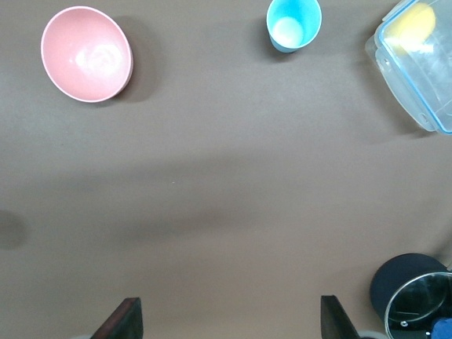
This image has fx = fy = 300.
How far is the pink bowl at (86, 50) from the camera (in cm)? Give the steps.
True span ≈ 13.4 cm
Edges: (47, 73), (124, 34)
Span in pixels = √((124 − 47)² + (73 − 34)²) = 86 px
Depth = focal length × true span ÷ span in pixels = 300 × 13.4 ÷ 86 = 46.7 cm
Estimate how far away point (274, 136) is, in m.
0.537
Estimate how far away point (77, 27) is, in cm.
46.9
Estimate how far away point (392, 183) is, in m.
0.558
